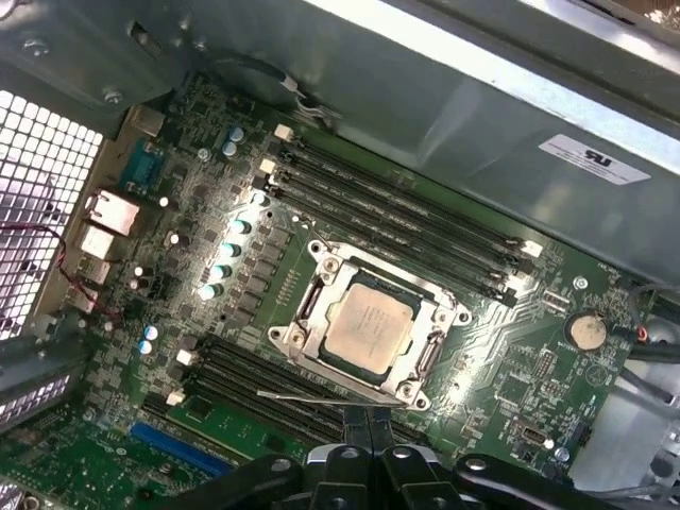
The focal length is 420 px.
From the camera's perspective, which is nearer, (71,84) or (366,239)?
(71,84)

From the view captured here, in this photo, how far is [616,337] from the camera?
241 millimetres

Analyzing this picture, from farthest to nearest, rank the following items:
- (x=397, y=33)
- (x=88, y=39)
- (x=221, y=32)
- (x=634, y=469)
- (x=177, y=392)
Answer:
(x=634, y=469)
(x=177, y=392)
(x=221, y=32)
(x=88, y=39)
(x=397, y=33)

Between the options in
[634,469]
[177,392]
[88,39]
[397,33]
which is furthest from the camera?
[634,469]

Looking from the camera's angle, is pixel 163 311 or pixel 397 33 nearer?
pixel 397 33

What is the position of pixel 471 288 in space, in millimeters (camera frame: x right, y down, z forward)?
(76, 16, 240)

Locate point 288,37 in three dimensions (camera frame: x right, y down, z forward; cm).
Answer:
(-1.8, -8.1, 15.2)

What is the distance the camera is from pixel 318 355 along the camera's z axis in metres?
0.240

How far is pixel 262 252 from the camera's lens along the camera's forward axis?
0.783 feet

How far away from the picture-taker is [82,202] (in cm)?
21.2

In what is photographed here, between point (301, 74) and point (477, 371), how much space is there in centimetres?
18.5

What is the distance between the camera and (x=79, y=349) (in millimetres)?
246

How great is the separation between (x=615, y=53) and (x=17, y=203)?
0.214 metres

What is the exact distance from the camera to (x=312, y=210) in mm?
243

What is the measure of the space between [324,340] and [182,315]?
85 mm

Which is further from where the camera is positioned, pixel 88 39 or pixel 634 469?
pixel 634 469

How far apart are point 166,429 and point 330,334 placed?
0.116m

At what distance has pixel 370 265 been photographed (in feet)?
0.793

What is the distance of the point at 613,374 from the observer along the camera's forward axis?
0.242 m

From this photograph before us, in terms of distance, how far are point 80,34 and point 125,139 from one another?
0.294 ft

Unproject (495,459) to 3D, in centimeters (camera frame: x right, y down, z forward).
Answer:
(4.0, 5.1, 10.7)

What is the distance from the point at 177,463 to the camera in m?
0.235

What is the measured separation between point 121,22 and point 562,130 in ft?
0.496
